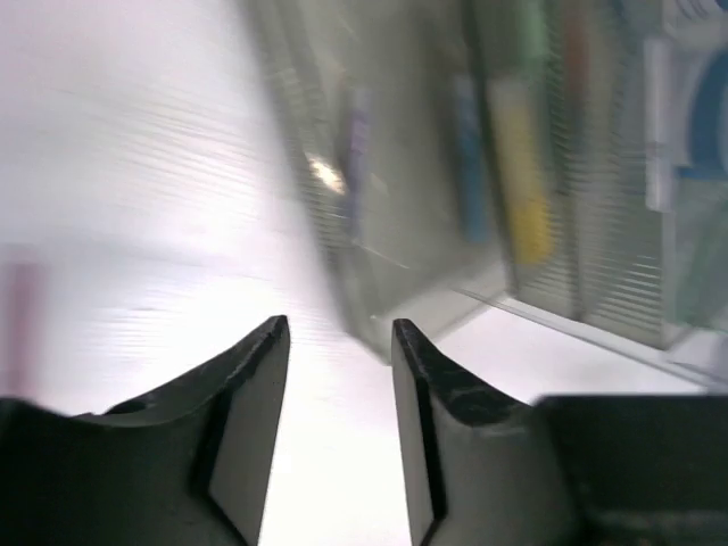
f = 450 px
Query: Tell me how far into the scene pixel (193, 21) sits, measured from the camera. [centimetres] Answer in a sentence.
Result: Pixel (193, 21) appears at a camera distance of 23.1 centimetres.
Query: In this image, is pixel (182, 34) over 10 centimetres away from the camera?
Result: yes
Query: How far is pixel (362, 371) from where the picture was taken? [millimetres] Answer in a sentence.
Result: The distance from the camera to pixel (362, 371) is 329 millimetres.
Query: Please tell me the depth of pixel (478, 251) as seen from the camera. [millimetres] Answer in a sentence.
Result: In this image, the depth of pixel (478, 251) is roughly 358 millimetres.
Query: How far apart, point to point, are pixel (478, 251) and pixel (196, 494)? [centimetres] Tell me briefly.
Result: Straight-line distance, pixel (478, 251) to pixel (196, 494): 32.0 centimetres.
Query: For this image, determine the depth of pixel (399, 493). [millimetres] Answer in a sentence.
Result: The camera is separated from pixel (399, 493) by 374 millimetres.
